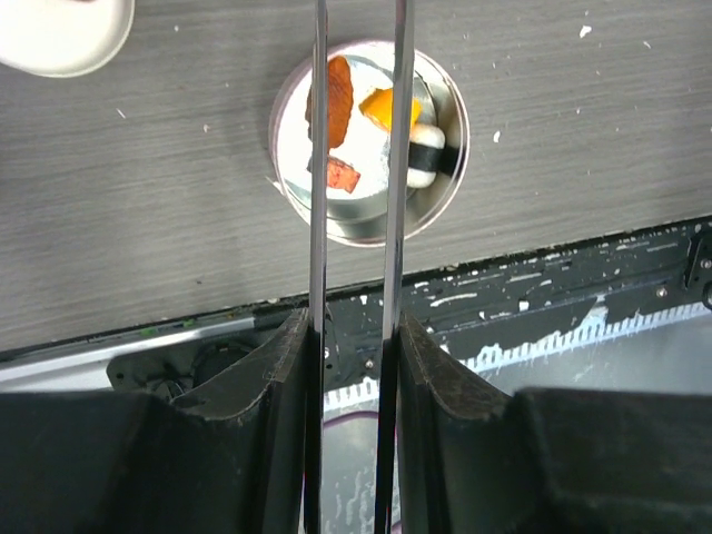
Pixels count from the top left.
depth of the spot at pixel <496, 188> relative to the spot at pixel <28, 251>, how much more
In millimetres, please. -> Roughly 73mm farther from the camera.
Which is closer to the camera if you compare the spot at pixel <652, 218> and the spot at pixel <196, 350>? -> That would be the spot at pixel <196, 350>.
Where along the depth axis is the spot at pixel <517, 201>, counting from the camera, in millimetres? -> That's 408mm.
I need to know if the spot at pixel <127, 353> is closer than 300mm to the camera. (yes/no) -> no
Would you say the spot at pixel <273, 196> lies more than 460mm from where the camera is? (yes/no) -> no
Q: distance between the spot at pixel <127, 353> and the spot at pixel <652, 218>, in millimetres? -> My estimate is 533mm.
